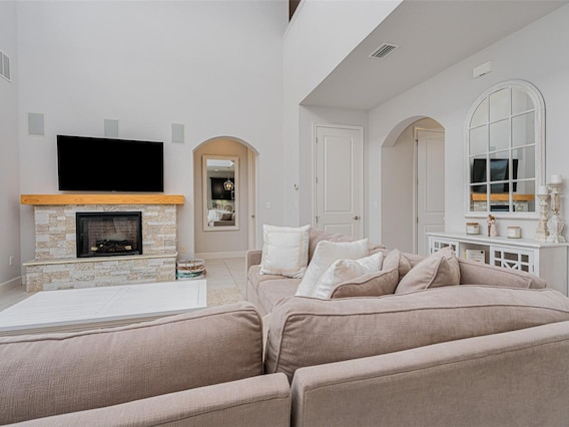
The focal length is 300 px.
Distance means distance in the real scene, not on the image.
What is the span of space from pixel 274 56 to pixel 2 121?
402cm

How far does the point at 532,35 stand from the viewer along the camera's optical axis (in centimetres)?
257

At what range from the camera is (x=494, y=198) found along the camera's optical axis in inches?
117

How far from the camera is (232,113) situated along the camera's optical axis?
199 inches

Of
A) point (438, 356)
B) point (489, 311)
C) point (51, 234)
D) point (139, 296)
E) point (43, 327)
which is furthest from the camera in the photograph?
point (51, 234)

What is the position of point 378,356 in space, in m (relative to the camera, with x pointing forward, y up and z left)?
(0.72, -0.35, -0.23)

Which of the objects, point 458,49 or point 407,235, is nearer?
point 458,49

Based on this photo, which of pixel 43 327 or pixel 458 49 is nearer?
pixel 43 327

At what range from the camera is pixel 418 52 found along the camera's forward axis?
9.99 ft

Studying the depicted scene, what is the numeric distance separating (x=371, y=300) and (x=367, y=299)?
0.05ft

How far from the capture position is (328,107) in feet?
15.6

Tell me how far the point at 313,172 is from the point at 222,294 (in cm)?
225

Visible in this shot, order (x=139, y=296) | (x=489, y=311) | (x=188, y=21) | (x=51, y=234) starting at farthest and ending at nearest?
(x=188, y=21), (x=51, y=234), (x=139, y=296), (x=489, y=311)

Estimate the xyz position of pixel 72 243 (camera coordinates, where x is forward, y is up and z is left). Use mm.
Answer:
(4151, -406, 2905)

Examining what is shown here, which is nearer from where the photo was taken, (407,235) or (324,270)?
(324,270)

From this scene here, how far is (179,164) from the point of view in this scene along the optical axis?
4809 millimetres

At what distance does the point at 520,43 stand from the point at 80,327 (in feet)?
13.3

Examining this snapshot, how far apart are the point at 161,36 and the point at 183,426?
557 centimetres

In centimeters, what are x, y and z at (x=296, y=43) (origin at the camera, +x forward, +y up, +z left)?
(466, 264, -18)

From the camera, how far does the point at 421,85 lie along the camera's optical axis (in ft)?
12.6

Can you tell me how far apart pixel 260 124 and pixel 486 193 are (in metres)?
3.54

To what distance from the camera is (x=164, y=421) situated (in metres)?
0.54

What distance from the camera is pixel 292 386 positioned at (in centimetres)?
67
